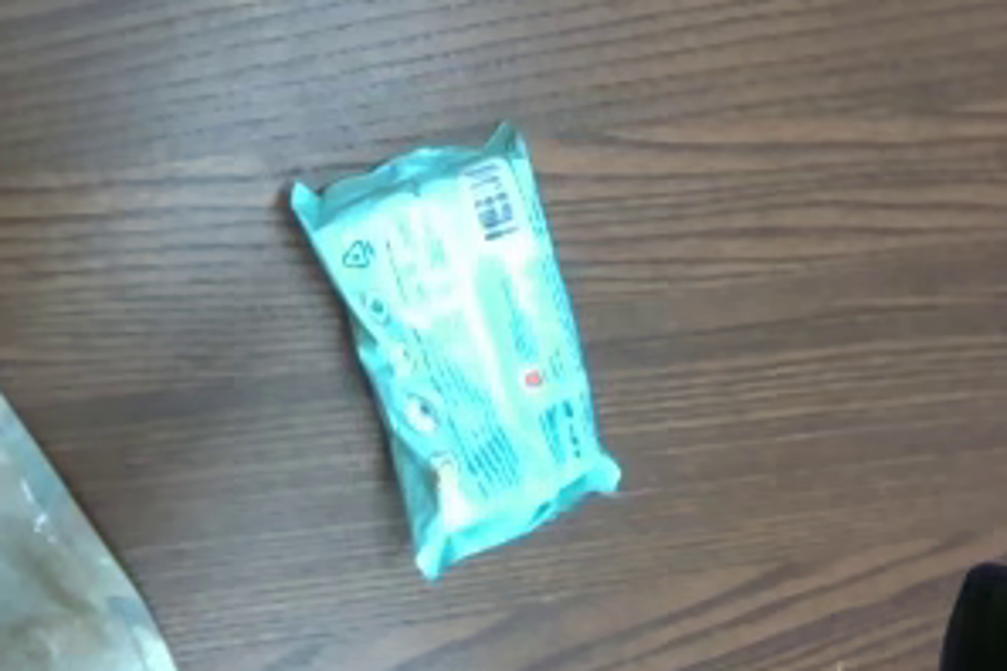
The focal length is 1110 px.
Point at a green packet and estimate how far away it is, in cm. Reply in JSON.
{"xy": [428, 228], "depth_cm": 34.5}
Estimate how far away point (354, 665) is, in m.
0.37
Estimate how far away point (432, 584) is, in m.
0.38
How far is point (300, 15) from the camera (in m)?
0.36
